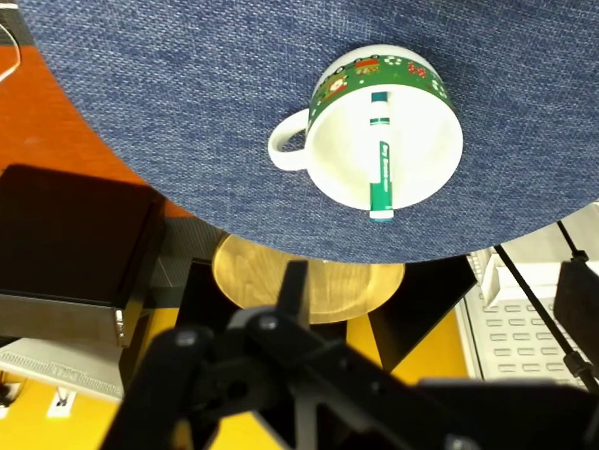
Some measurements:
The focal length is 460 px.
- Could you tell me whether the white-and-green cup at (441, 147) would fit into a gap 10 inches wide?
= Yes.
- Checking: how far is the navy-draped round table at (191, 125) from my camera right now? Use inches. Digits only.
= 16.8
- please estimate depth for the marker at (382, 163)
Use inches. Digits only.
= 14.7
